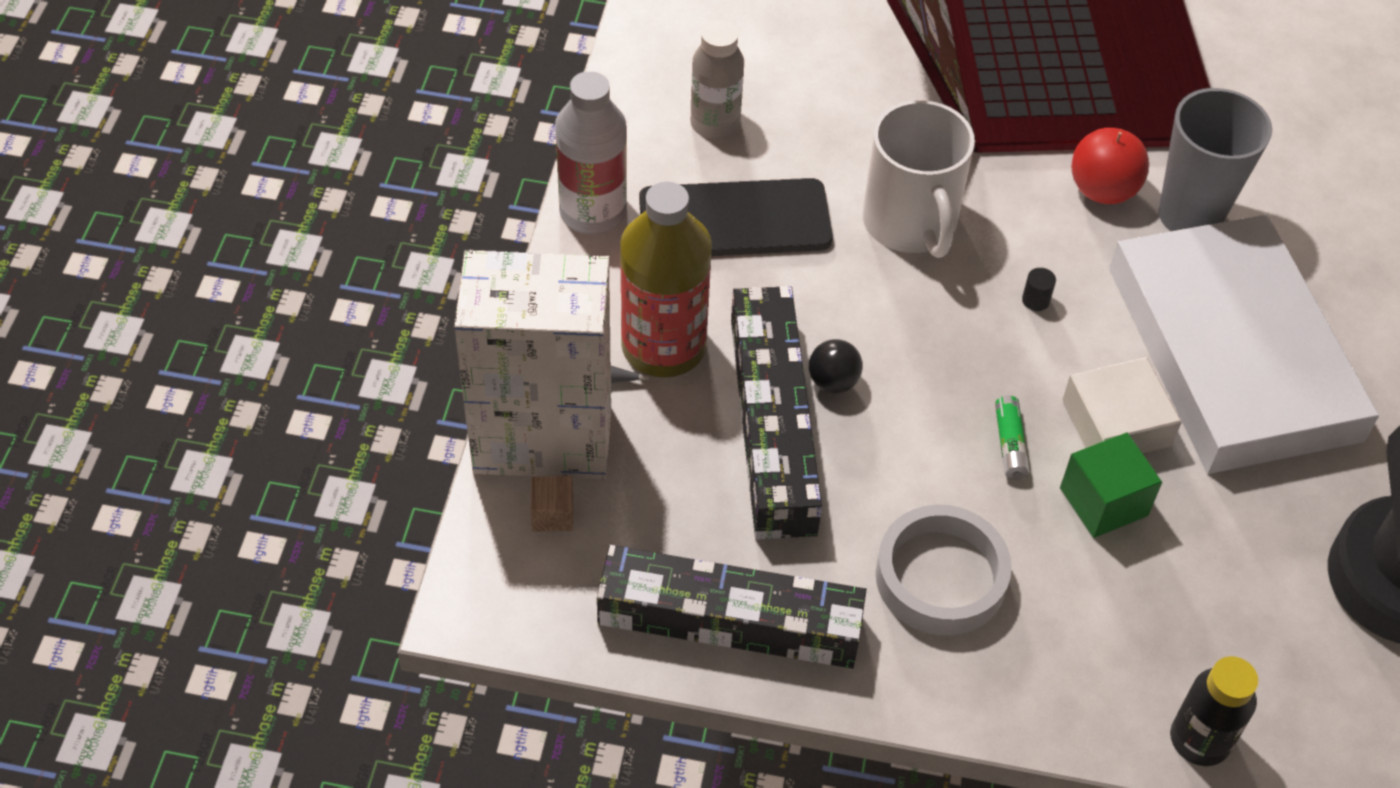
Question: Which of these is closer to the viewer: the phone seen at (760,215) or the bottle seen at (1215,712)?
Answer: Closer: the bottle

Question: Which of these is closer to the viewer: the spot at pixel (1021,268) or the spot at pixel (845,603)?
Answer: Closer: the spot at pixel (845,603)

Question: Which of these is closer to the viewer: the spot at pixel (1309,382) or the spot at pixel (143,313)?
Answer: Closer: the spot at pixel (1309,382)

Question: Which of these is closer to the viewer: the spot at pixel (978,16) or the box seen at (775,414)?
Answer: Closer: the box seen at (775,414)

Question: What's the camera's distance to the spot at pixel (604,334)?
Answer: It's roughly 1.29 m from the lens.

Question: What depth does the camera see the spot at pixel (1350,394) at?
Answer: Estimated at 1.44 m.

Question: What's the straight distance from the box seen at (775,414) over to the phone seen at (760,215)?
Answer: I get 0.22 m.

